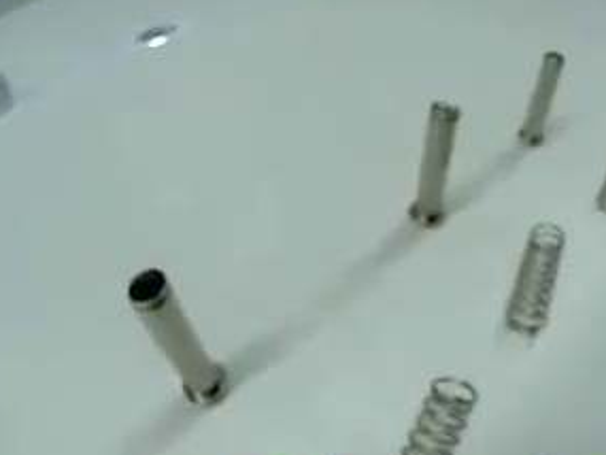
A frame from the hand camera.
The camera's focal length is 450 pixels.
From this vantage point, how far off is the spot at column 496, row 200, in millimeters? 206 millimeters
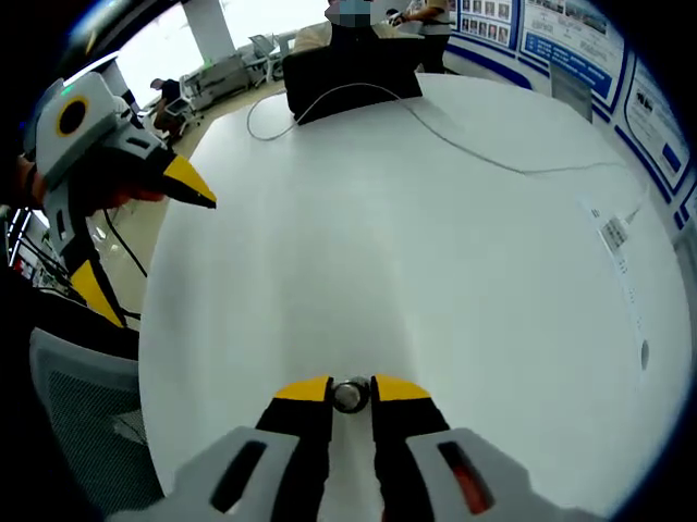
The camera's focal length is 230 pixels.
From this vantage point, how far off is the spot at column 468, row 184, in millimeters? 202 millimeters
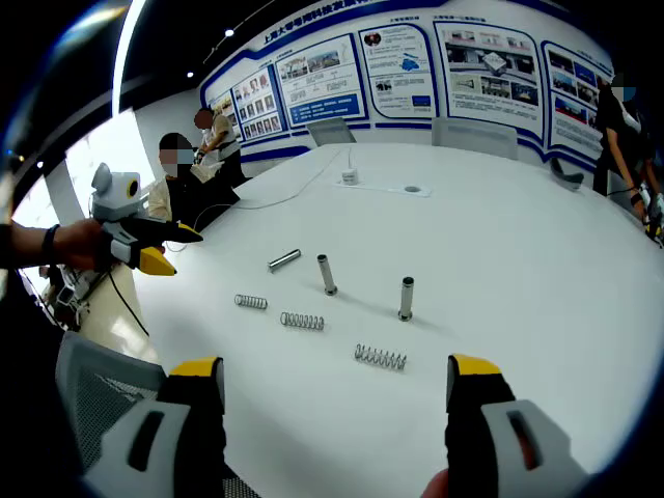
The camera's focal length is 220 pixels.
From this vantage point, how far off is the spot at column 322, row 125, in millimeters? 1467 millimeters
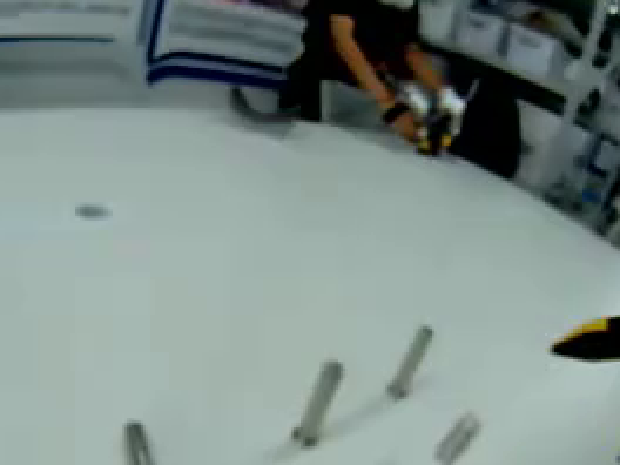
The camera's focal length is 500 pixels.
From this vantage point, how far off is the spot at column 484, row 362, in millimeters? 448 millimeters
